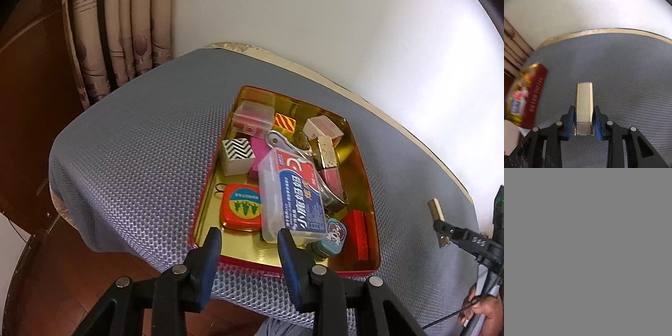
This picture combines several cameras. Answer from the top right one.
The depth gap between the gold ribbed lighter at pixel (x=584, y=101) and the farther spot at pixel (x=572, y=94) is 95 mm.
From the look of it, the spot at pixel (x=563, y=53) is 326 mm from the camera.
From the camera, the spot at pixel (x=579, y=49) is more distant than the spot at pixel (x=633, y=81) by 130 mm.
Between the spot at pixel (x=601, y=135) and the spot at pixel (x=586, y=125), the greater distance from the camera belongs to the spot at pixel (x=586, y=125).
The depth at the spot at pixel (x=609, y=36) is 291 mm.
